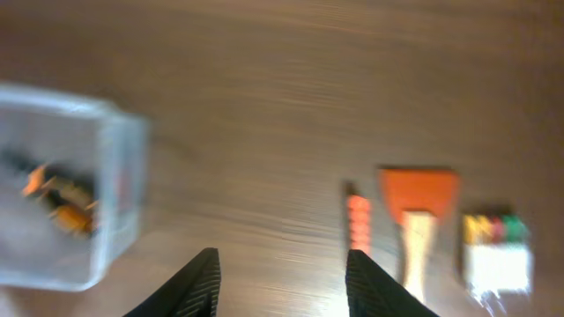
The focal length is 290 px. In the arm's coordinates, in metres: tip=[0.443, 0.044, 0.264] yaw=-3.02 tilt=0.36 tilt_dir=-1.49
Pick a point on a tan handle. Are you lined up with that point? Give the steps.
Tan handle: pixel (419, 221)
Going straight down, the gripper lands at: (276, 170)
Error right in the image: about 0.179 m
Error up in the image: about -0.061 m
Image right, in the arm's axes = (cos(yaw), sin(yaw)) = (cos(-3.02), sin(-3.02)) = (-0.993, -0.121)
Image up, in the arm's axes = (-sin(yaw), cos(yaw)) = (0.121, -0.993)
Move = error right * image right + error up * image up = 0.179 * (-0.993, -0.121) + (-0.061) * (0.121, -0.993) = (-0.185, 0.039) m
New position = tip + move = (0.443, 0.044) + (-0.185, 0.039) = (0.258, 0.083) m
Length of the move = sqrt((-0.185)^2 + 0.039^2) = 0.189 m
Lined up (within 0.02 m)? 0.189 >= 0.02, so no
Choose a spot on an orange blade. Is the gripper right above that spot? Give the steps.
Orange blade: pixel (419, 189)
Going straight down, the gripper lands at: (276, 170)
Error right in the image: about 0.182 m
Error up in the image: about -0.022 m
Image right, in the arm's axes = (cos(yaw), sin(yaw)) = (cos(-3.02), sin(-3.02)) = (-0.993, -0.121)
Image up, in the arm's axes = (-sin(yaw), cos(yaw)) = (0.121, -0.993)
Move = error right * image right + error up * image up = 0.182 * (-0.993, -0.121) + (-0.022) * (0.121, -0.993) = (-0.183, 0.000) m
New position = tip + move = (0.443, 0.044) + (-0.183, 0.000) = (0.260, 0.044) m
Length of the move = sqrt((-0.183)^2 + 0.000^2) = 0.183 m
Lined up (within 0.02 m)? 0.183 >= 0.02, so no
